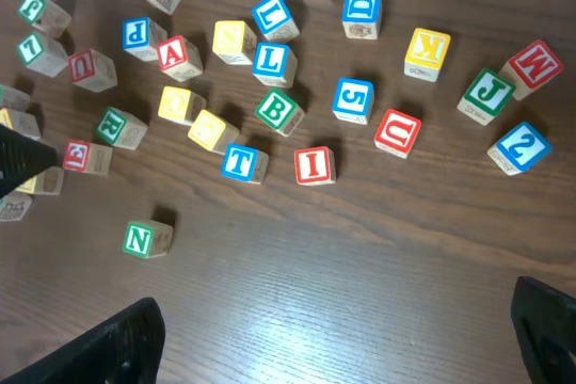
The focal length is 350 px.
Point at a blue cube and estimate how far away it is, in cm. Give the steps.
Pixel: (353, 100)
Edge pixels: (335, 96), (371, 104)
Size in pixels = sqrt((371 - 335)**2 + (104 - 96)**2) = 37 px
True size ~ 3.1 cm
Depth = focal length * true size / size in pixels = 350 * 3.1 / 37 = 29.3 cm
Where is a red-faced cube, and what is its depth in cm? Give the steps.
Pixel: (400, 126)
Edge pixels: (389, 151), (404, 115)
Size in pixels = sqrt((404 - 389)**2 + (151 - 115)**2) = 39 px
True size ~ 3.2 cm
Depth = focal length * true size / size in pixels = 350 * 3.2 / 39 = 28.7 cm
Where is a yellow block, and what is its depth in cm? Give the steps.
Pixel: (429, 46)
Edge pixels: (410, 44), (446, 53)
Size in pixels = sqrt((446 - 410)**2 + (53 - 44)**2) = 37 px
True size ~ 3.0 cm
Depth = focal length * true size / size in pixels = 350 * 3.0 / 37 = 28.4 cm
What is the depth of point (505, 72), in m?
0.280
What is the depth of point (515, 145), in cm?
26.6
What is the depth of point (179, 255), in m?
0.352
